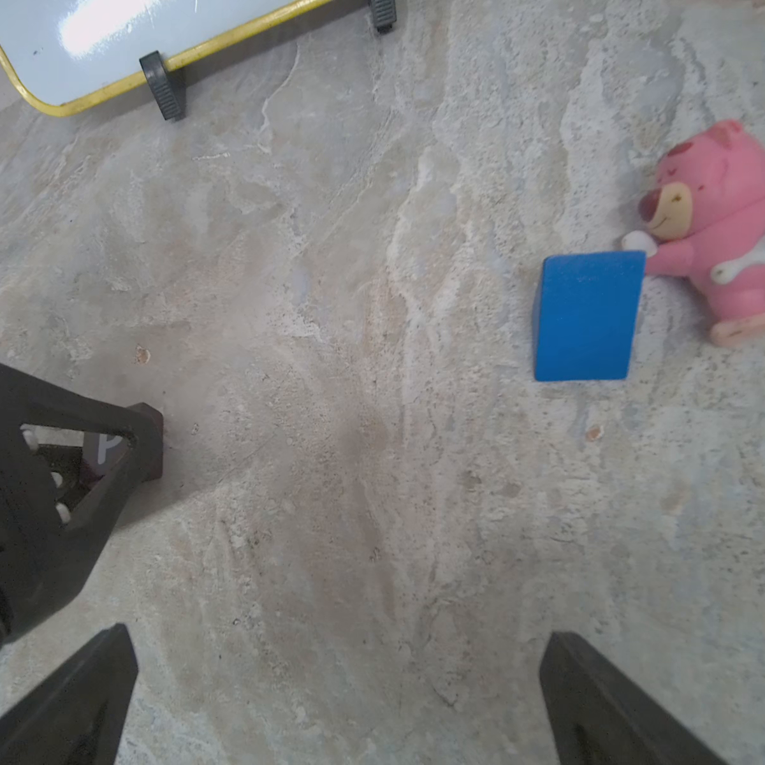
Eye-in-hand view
- If x-coordinates increased from the right edge toward the left edge, would the pink bear have a lower x-coordinate than the blue wedge?
= yes
- Which direction, left or right in the image, do you nudge the pink bear to move it farther from the blue wedge?
= right
